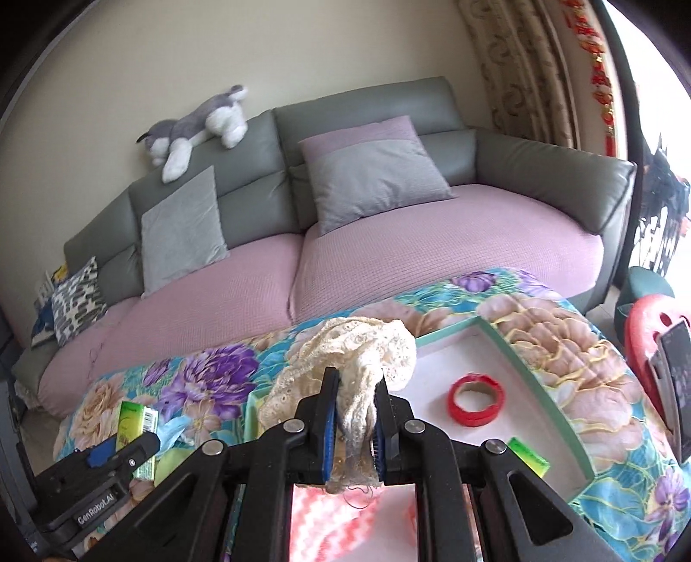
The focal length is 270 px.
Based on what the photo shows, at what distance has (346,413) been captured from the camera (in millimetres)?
97

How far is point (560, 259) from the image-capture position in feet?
1.462

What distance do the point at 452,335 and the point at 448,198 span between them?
55.1 cm

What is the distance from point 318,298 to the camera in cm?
49.7

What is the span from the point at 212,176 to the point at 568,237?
1.146 m

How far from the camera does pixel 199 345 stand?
45.8cm

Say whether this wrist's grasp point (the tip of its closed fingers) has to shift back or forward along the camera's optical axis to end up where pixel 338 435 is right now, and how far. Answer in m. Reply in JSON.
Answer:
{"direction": "back", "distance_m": 0.029}

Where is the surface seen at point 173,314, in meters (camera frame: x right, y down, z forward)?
(-0.459, 0.023, 0.578)

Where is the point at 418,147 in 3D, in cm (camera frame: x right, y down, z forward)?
(22.1, -51.0, 73.2)

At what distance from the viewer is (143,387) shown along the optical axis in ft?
1.243

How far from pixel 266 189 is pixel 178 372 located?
732 mm

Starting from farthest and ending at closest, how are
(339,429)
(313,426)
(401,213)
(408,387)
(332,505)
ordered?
(401,213) > (408,387) > (332,505) > (339,429) > (313,426)

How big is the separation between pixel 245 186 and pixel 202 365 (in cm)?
76.5

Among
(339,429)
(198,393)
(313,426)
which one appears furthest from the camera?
(198,393)

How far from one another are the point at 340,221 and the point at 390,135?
0.350 m

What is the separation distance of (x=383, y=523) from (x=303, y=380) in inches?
6.21

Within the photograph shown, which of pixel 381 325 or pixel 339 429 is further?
pixel 381 325

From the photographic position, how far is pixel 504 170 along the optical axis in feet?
2.378

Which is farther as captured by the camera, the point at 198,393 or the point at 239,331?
the point at 239,331

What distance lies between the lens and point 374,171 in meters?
0.695

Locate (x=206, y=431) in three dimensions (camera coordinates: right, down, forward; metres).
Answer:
(-0.192, 0.167, 0.287)

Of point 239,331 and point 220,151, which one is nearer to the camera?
point 239,331

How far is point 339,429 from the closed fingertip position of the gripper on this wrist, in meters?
0.034

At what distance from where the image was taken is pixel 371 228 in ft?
2.145

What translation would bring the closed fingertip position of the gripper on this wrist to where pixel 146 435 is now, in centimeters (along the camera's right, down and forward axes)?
(-15.8, 6.4, 1.2)

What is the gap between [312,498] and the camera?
0.582 ft

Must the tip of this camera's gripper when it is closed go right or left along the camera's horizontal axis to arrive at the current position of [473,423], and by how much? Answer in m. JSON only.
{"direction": "right", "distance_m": 0.114}
